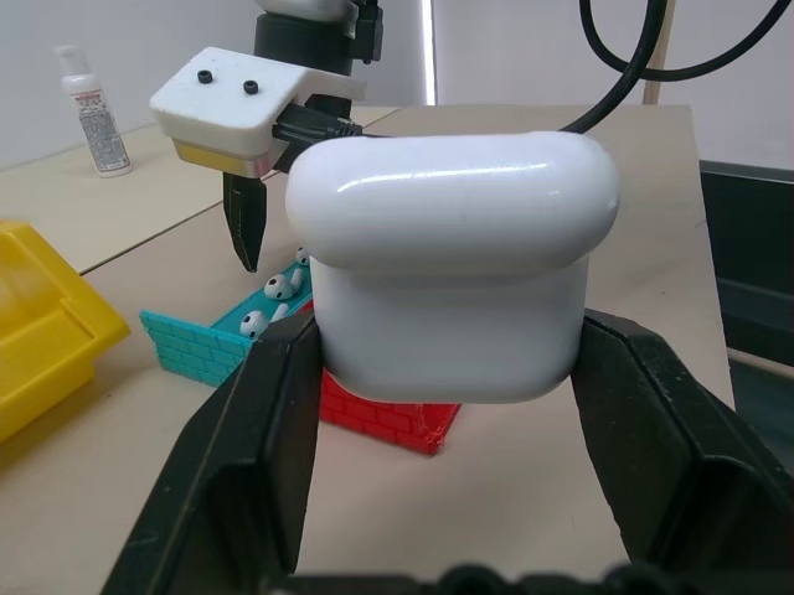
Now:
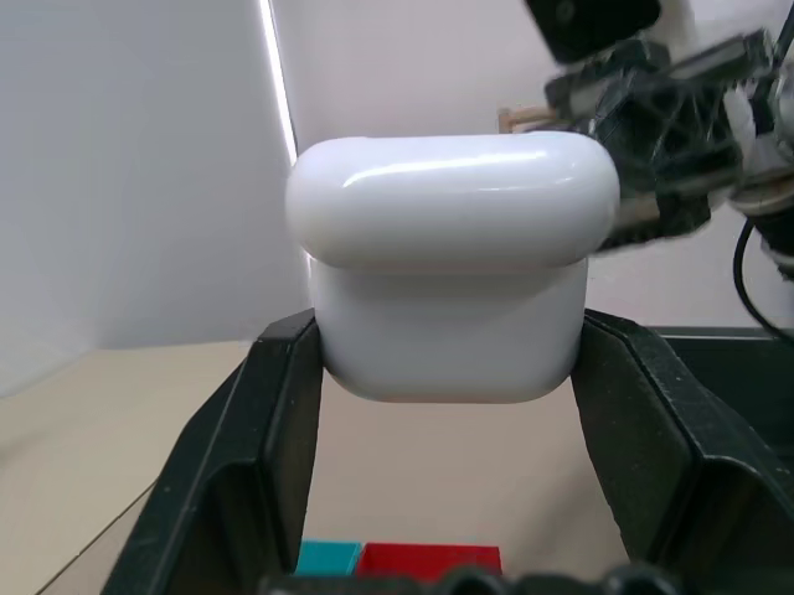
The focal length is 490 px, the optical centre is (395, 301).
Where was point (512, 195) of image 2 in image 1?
moved
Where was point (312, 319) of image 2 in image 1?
on the gripper
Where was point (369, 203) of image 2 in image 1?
moved
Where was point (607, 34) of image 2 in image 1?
out of view
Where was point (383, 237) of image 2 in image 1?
moved
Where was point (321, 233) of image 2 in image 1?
moved
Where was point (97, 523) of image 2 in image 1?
[208, 203]
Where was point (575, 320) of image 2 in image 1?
on the gripper
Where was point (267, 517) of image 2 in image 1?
on the gripper
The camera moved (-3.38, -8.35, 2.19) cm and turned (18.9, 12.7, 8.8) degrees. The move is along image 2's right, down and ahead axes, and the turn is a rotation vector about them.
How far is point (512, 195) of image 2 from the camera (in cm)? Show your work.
Match in image 1: it moved, so can't triangulate
Estimated depth ≈ 6.7 cm
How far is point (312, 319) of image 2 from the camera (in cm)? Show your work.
Match in image 1: it moves with the camera, so can't triangulate
Estimated depth ≈ 9.4 cm
